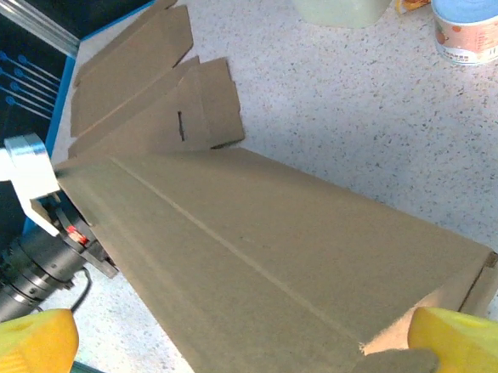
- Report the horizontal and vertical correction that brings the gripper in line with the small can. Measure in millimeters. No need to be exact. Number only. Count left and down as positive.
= [-214, -70]
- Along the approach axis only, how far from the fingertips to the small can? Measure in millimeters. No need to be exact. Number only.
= 264
